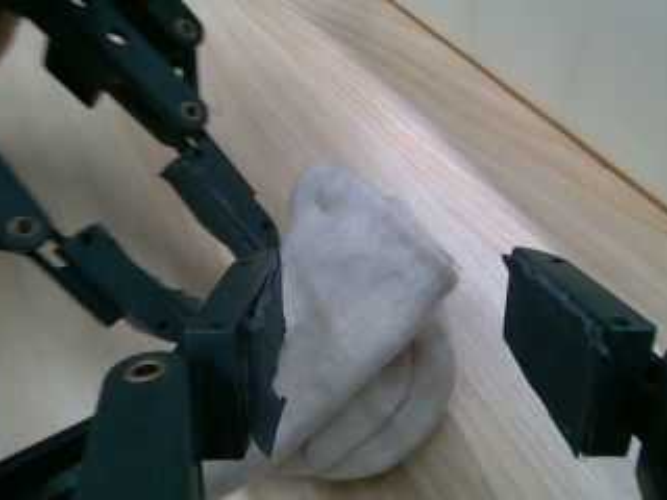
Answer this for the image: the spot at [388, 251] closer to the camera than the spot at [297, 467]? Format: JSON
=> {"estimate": true}
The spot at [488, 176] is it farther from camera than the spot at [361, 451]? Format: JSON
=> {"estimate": true}
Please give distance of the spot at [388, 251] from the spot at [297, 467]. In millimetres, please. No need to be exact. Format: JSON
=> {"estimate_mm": 65}
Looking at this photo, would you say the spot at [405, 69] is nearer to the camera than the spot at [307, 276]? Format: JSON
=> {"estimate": false}
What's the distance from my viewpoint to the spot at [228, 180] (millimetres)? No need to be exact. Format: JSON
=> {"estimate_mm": 126}
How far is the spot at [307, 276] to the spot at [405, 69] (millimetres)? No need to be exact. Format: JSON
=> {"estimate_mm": 157}
